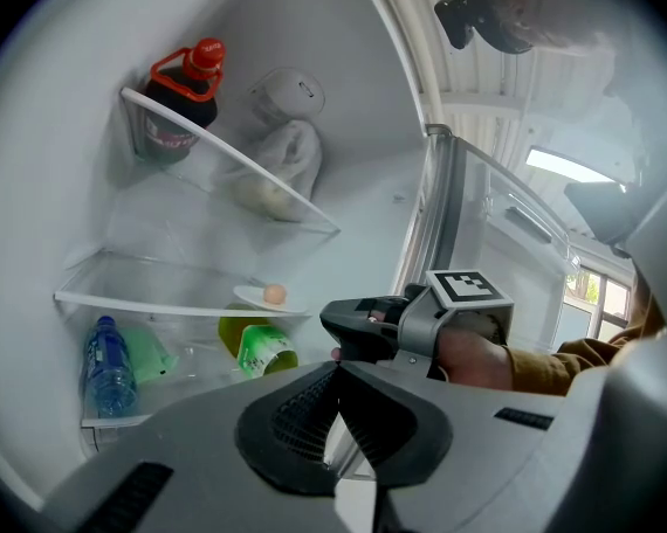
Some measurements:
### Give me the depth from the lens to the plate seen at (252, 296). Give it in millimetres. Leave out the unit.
315

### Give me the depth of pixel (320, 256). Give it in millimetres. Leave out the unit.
405

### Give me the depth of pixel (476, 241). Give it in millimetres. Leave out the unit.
248

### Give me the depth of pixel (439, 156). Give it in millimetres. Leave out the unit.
306

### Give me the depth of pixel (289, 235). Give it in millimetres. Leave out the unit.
474

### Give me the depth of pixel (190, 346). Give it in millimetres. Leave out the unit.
364

